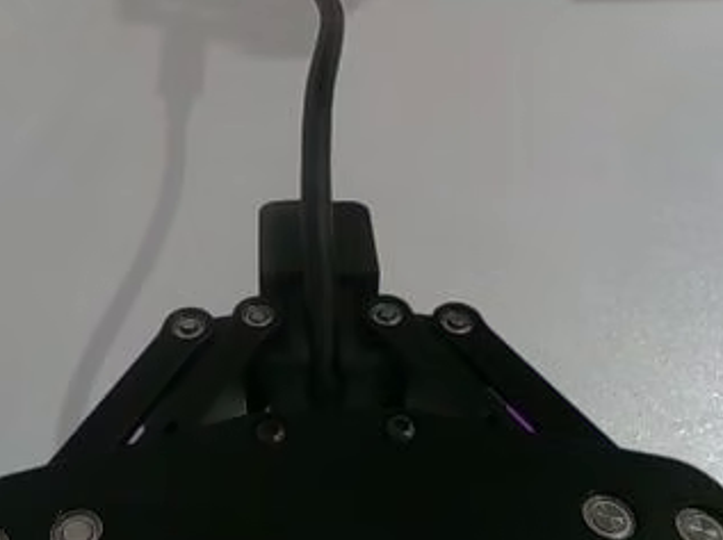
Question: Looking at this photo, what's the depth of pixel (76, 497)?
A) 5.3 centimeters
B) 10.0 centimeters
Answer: B

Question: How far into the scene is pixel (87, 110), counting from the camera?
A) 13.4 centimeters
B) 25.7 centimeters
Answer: B

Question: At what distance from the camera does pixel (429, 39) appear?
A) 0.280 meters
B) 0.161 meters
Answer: A

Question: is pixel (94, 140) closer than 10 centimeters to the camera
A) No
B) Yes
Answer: A

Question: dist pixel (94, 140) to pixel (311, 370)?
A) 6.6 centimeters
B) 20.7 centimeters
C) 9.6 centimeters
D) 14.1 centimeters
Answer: D

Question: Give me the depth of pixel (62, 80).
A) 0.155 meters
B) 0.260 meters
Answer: B

